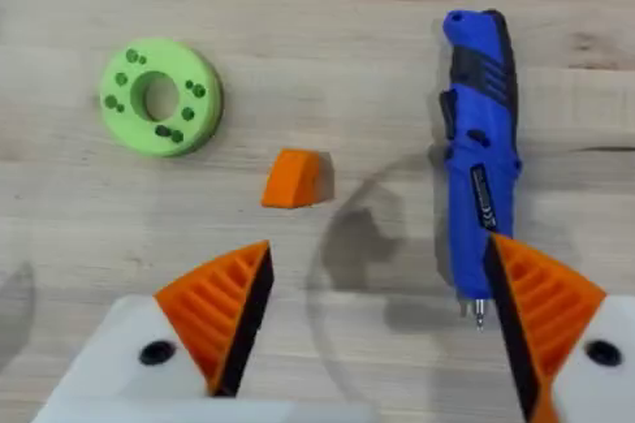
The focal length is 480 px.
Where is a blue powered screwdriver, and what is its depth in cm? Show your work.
Location: (480, 102)
Opposite edges: (447, 170), (520, 167)
Span in the image = sqrt((520 - 447)**2 + (170 - 167)**2) = 73 px
Actual span ~ 5.1 cm
Distance = focal length * actual span / span in the image = 480 * 5.1 / 73 = 33.5 cm
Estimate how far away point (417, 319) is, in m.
0.379
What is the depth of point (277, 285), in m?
0.382
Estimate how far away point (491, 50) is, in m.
0.324
